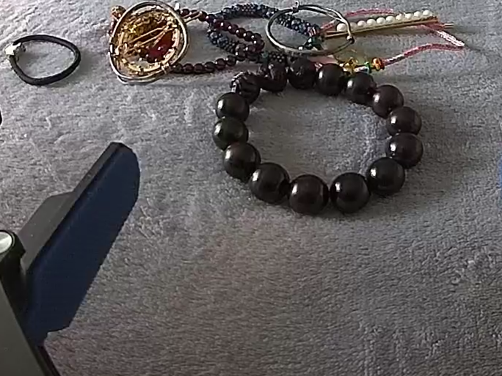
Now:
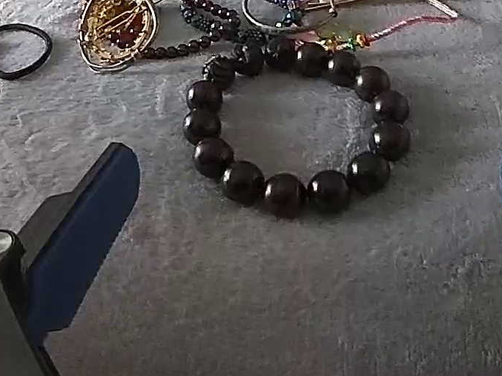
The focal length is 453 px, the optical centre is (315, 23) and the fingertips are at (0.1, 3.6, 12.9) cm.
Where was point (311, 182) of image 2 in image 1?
[334, 183]
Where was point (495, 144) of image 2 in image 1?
[499, 157]
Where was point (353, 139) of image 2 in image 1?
[370, 149]
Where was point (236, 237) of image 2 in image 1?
[263, 231]
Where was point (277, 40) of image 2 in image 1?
[299, 62]
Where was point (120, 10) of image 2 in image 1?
[150, 28]
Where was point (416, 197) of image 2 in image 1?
[428, 199]
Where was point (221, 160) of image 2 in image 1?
[249, 163]
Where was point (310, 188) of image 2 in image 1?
[333, 189]
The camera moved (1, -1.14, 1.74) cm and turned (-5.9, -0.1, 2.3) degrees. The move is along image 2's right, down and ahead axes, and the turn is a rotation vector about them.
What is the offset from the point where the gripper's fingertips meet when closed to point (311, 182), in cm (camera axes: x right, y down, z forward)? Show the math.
Same point in image 1: (334, 183)
Lens distortion: small
With the camera's turn undone = (334, 183) rotated by (5.9, 0.1, -2.3) degrees = (340, 131)
Shift in y = 131 - 182 = -51 px
Pixels from centre = 131 - 23 = 108 px
Depth = (focal length * move down - pixels from centre * move ahead) / shift = (453 * (-1.14) - 108 * 1.74) / (-51) = (-516.42 - 187.92) / (-51) = -704.34 / (-51) = 13.8 cm
Right of the camera ~ -0.1 cm
Down from the camera ~ 5.0 cm
From the fingertips = (right, down, depth) - fingertips = (-0.1, 5.0, 13.8) - (0.1, 3.6, 12.9) = (-0.2, 1.4, 0.9) cm
Between the fingers? maybe
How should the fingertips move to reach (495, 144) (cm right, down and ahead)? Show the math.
Same point in image 1: (499, 157)
Lens distortion: significant, but it mostly cancels in the depth
With the camera's turn undone = (499, 157) rotated by (5.9, 0.1, -2.3) degrees = (500, 100)
Shift in y = 100 - 144 = -44 px
Pixels from centre = 100 - 23 = 77 px
Depth = (focal length * move down - pixels from centre * move ahead) / shift = (453 * (-1.14) - 77 * 1.74) / (-44) = (-516.42 - 133.98) / (-44) = -650.4 / (-44) = 14.8 cm
Right of the camera ~ 6.4 cm
Down from the camera ~ 4.3 cm
From the fingertips = (right, down, depth) - fingertips = (6.4, 4.3, 14.8) - (0.1, 3.6, 12.9) = (6.3, 0.7, 1.9) cm
Between the fingers? no
